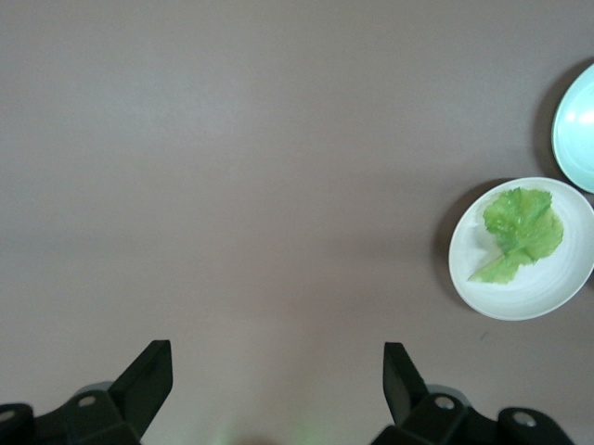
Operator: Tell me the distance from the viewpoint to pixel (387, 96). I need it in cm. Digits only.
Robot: 52
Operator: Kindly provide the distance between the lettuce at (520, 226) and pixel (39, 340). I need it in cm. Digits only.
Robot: 80
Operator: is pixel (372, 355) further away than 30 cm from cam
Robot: yes
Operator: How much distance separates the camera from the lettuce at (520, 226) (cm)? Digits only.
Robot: 54
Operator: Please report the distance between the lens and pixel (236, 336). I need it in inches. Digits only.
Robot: 24
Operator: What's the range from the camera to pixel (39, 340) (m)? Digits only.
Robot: 0.61
